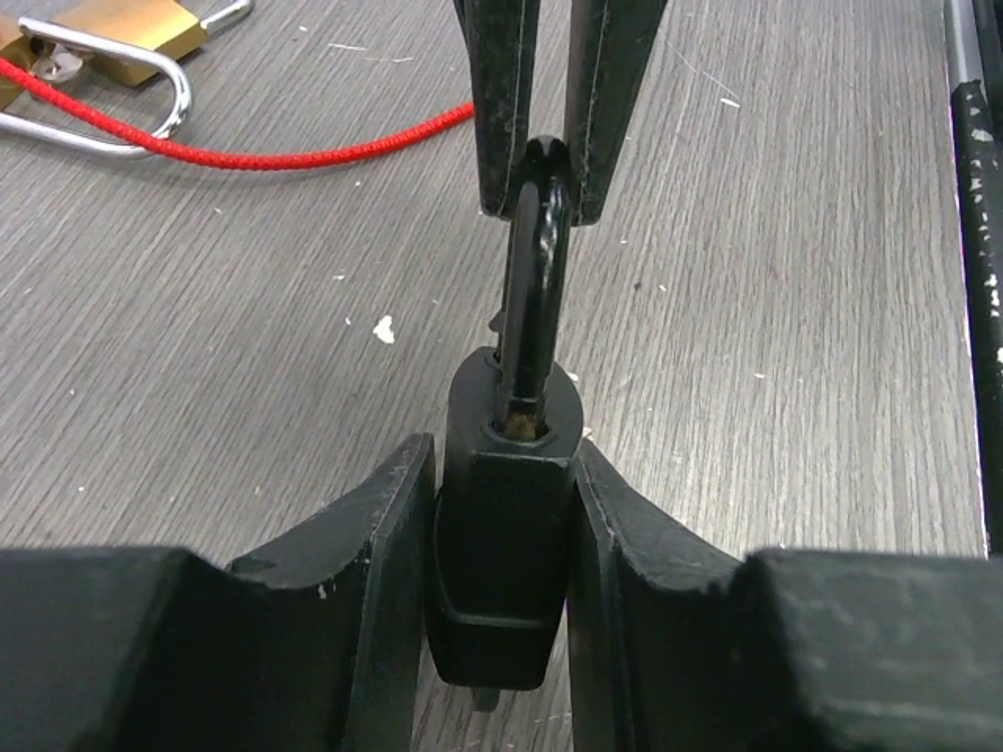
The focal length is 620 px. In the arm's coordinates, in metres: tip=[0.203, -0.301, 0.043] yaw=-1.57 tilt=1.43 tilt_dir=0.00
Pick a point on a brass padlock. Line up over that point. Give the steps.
Brass padlock: pixel (162, 27)
Spot straight below the gripper: (492, 448)
Error right in the image ~ -0.139 m
Error up in the image ~ 0.188 m
Image right, in the arm's axes = (cos(yaw), sin(yaw)) = (cos(-1.57), sin(-1.57)) = (0.001, -1.000)
Image up, in the arm's axes = (-sin(yaw), cos(yaw)) = (1.000, 0.001)
Move = error right * image right + error up * image up = -0.139 * (0.001, -1.000) + 0.188 * (1.000, 0.001) = (0.188, 0.139) m
Target = tip + move = (0.203, -0.301) + (0.188, 0.139) = (0.391, -0.162) m
Length of the move = sqrt(0.188**2 + 0.139**2) = 0.234 m
Already lined up (within 0.02 m)? 0.234 >= 0.02, so no
